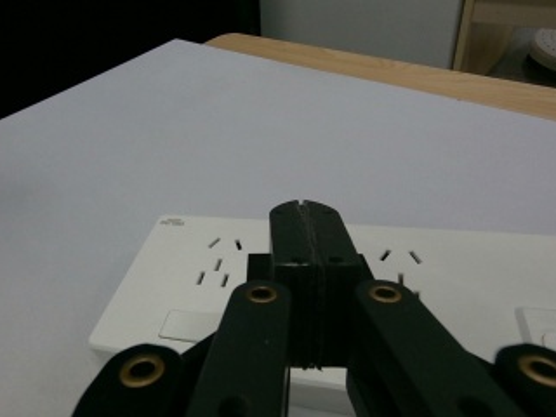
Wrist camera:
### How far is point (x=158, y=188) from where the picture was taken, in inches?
11.2 in

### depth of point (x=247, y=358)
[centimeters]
5.5 cm

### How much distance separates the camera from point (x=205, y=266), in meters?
0.190 m

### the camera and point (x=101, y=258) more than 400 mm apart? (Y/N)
N

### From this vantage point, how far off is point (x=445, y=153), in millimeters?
272 mm

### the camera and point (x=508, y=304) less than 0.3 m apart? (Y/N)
Y

